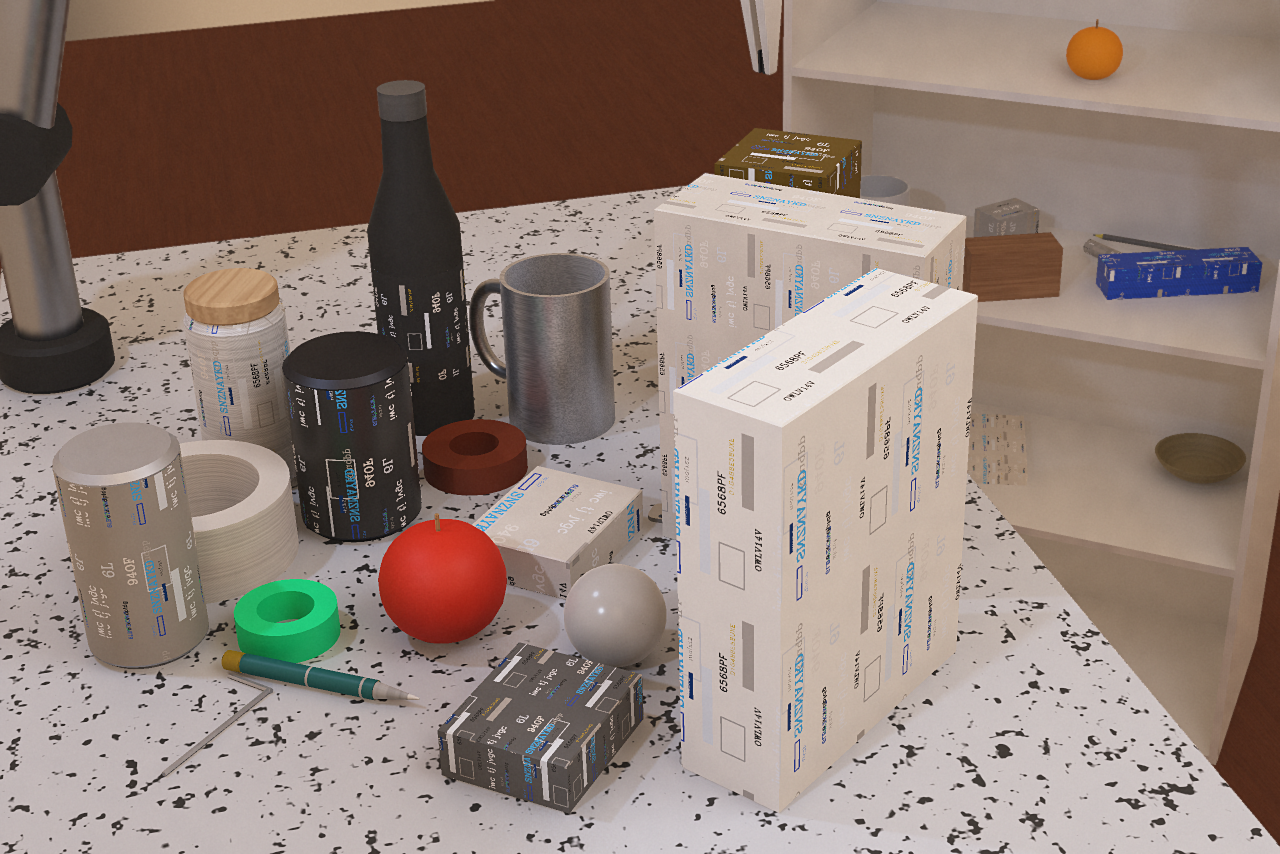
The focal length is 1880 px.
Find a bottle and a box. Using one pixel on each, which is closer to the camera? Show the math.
Bottle: at (419, 263), depth ≈ 119.4 cm
Box: at (820, 529), depth ≈ 85.6 cm
Comparison: 85.6 < 119.4
Closer to the camera: box
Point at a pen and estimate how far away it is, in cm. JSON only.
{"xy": [311, 676], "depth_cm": 99.9}
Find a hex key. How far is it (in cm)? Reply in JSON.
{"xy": [226, 723], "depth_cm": 97.5}
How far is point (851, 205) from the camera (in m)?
1.026
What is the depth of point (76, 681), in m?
1.017
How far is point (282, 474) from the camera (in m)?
1.114
